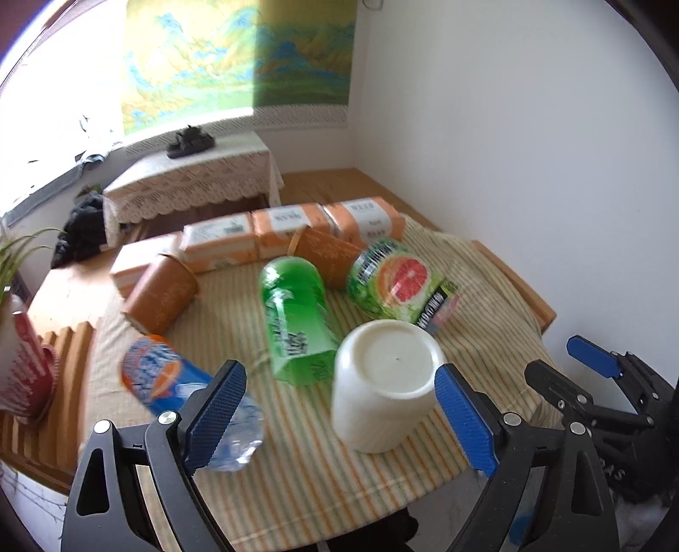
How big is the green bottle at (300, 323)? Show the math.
Physical size ≈ 12.9 cm
Edges: (290, 256), (309, 384)
Size in the image = sqrt((309 - 290)^2 + (384 - 256)^2) = 129 px
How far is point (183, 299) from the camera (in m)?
0.263
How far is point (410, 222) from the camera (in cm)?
48.3
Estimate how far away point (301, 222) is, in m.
0.370
